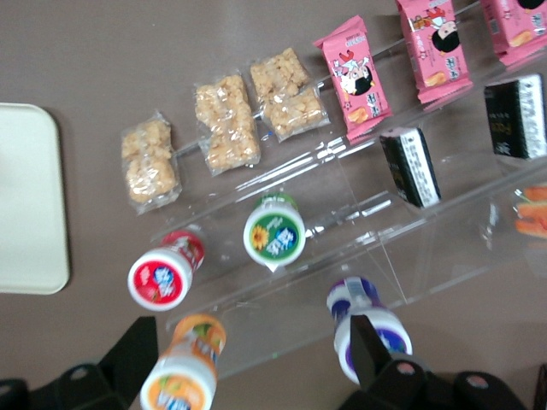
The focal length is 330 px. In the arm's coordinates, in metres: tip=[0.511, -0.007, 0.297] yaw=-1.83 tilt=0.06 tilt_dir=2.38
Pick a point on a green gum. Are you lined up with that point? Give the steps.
Green gum: pixel (274, 232)
Where the gripper would land: (271, 237)
Error right in the image: about 0.003 m
Error up in the image: about 0.004 m
Image right, in the arm's axes = (cos(yaw), sin(yaw)) = (cos(-1.83), sin(-1.83)) = (-0.256, -0.967)
Image up, in the arm's axes = (-sin(yaw), cos(yaw)) = (0.967, -0.256)
Move = error right * image right + error up * image up = 0.003 * (-0.256, -0.967) + 0.004 * (0.967, -0.256) = (0.003, -0.004) m
Target = tip + move = (0.511, -0.007) + (0.003, -0.004) = (0.514, -0.011) m
Distance to move = sqrt(0.003^2 + (-0.004)^2) = 0.005 m
Lined up (within 0.02 m)? 0.005 < 0.02, so yes
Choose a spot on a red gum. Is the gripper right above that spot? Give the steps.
Red gum: pixel (162, 276)
Where the gripper would land: (271, 237)
Error right in the image: about -0.098 m
Error up in the image: about -0.034 m
Image right, in the arm's axes = (cos(yaw), sin(yaw)) = (cos(-1.83), sin(-1.83)) = (-0.256, -0.967)
Image up, in the arm's axes = (-sin(yaw), cos(yaw)) = (0.967, -0.256)
Move = error right * image right + error up * image up = -0.098 * (-0.256, -0.967) + (-0.034) * (0.967, -0.256) = (-0.008, 0.103) m
Target = tip + move = (0.511, -0.007) + (-0.008, 0.103) = (0.503, 0.096) m
Distance to move = sqrt((-0.008)^2 + 0.103^2) = 0.103 m
Lined up (within 0.02 m)? 0.103 >= 0.02, so no
